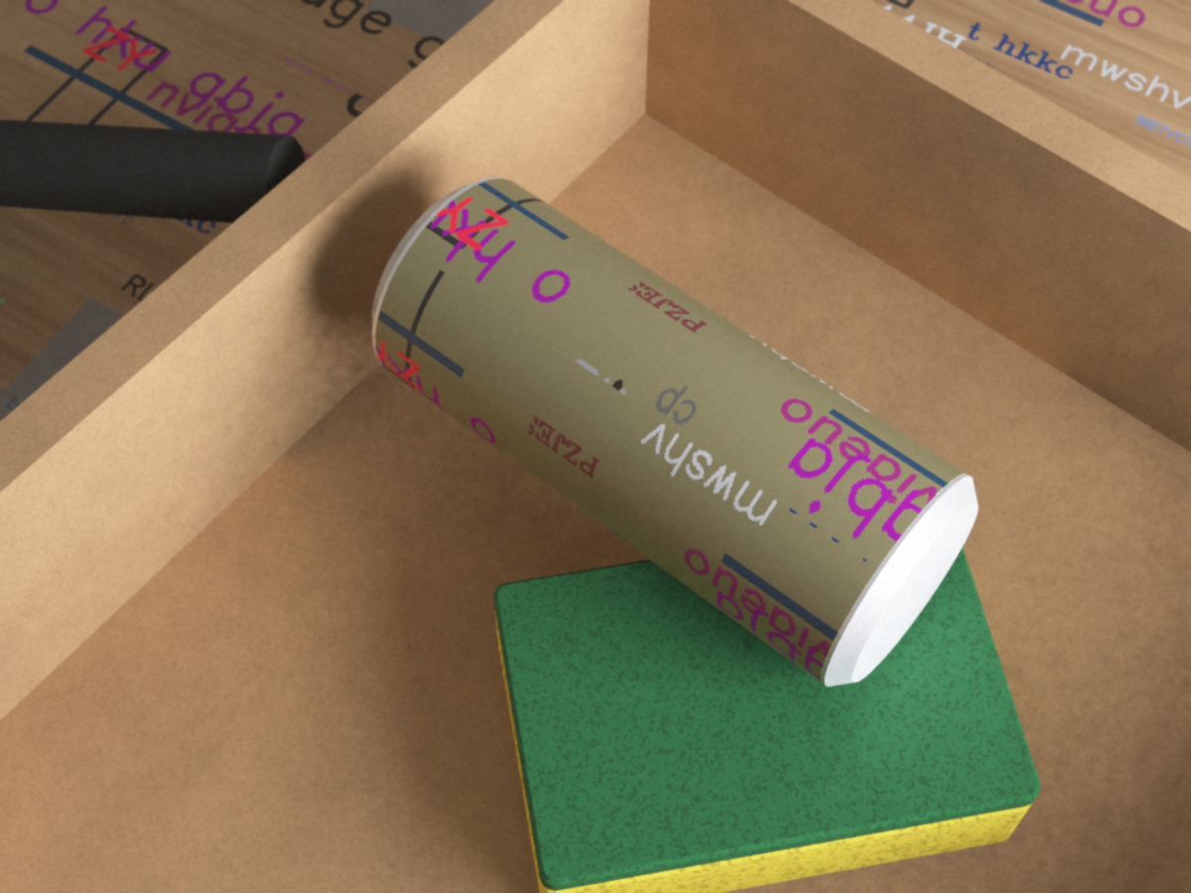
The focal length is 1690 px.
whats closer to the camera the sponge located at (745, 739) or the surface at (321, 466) The sponge located at (745, 739) is in front.
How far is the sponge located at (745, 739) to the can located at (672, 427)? The distance is about 7.1 cm.
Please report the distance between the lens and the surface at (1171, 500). Its depth is about 42.9 cm.
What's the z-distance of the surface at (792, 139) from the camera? About 45.6 cm from the camera.
